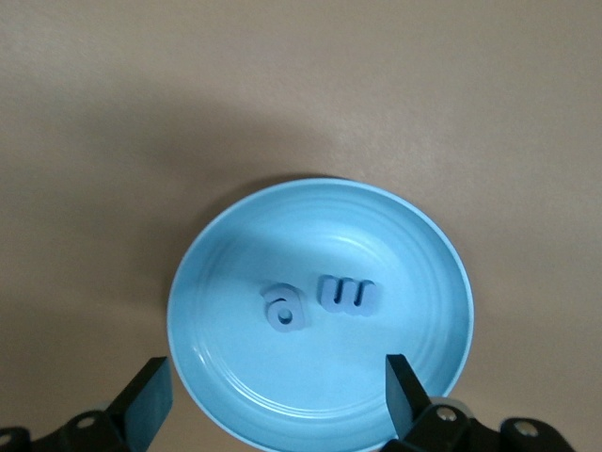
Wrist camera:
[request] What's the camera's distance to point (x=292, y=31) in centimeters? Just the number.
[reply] 21.7
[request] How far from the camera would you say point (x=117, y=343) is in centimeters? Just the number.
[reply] 26.0
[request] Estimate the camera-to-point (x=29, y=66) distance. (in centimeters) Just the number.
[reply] 21.8
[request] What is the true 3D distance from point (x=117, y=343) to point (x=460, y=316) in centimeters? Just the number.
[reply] 24.0
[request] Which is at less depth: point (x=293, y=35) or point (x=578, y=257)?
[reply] point (x=293, y=35)
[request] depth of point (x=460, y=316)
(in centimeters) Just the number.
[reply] 23.8
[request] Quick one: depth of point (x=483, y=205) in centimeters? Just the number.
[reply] 24.3
